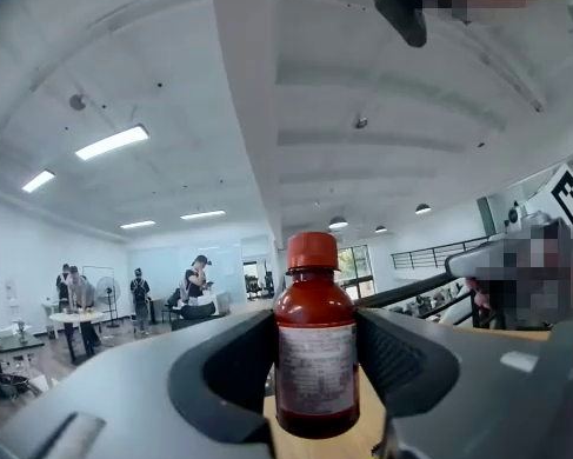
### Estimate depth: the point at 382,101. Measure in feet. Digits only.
8.1

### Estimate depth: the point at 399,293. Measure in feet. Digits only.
3.0

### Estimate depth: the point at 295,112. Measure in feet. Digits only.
9.1

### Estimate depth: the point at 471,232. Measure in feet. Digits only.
13.6

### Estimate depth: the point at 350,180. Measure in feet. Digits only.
17.4

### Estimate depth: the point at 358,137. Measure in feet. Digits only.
11.4

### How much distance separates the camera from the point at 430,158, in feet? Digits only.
13.7

